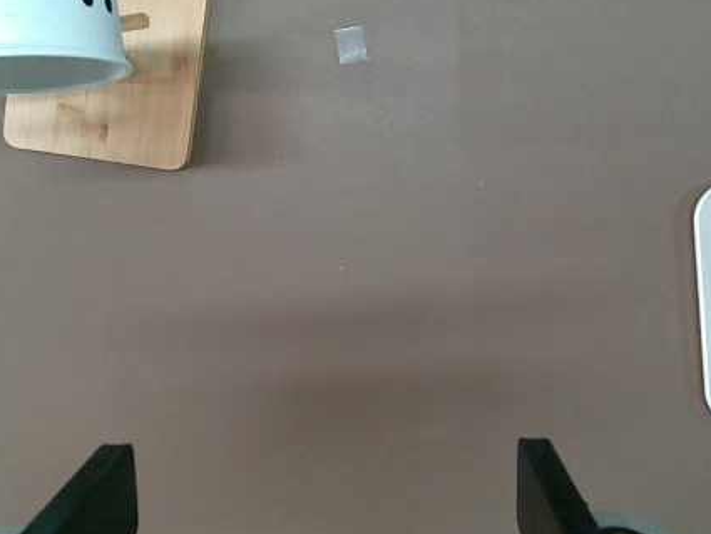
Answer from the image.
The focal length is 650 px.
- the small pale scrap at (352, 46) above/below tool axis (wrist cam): Up: 16.8 centimetres
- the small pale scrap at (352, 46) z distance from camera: 55.3 centimetres
